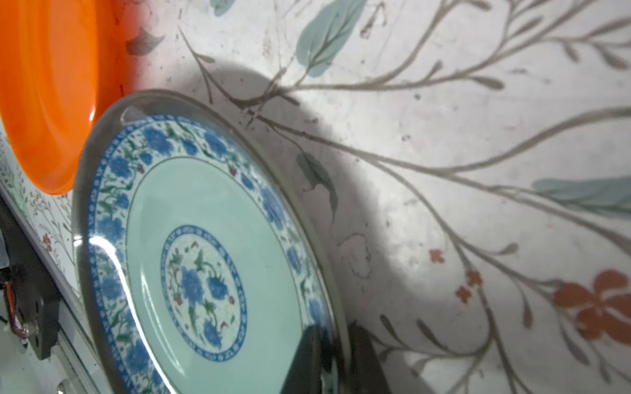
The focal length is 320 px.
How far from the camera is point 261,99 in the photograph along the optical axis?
105 mm

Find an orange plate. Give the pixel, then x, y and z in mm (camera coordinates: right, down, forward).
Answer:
[42,39], at (-161, -88, 191)

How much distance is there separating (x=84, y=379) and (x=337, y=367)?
260mm

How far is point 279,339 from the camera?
11.4cm

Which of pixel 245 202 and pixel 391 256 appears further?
pixel 245 202

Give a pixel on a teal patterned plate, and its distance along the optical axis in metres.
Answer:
[202,282], 0.135 metres

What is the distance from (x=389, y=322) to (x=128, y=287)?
5.43 inches

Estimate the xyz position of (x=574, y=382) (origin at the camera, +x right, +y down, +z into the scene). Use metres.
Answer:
(0.056, 0.037, 0.068)

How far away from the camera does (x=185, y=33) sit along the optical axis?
4.80 inches

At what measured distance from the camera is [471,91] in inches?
2.67

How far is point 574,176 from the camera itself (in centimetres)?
6.0

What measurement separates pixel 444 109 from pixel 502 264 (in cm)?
3.7

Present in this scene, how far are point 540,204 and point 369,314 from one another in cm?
5.5

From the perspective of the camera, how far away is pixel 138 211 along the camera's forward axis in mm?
151

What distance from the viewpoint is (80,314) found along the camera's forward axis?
0.240 metres

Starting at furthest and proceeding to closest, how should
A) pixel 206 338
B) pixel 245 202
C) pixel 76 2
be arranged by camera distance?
pixel 76 2 → pixel 206 338 → pixel 245 202

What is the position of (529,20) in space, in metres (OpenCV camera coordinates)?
(0.044, -0.034, 0.059)

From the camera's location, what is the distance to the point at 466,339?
0.080 meters

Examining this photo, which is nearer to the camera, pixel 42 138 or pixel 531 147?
pixel 531 147
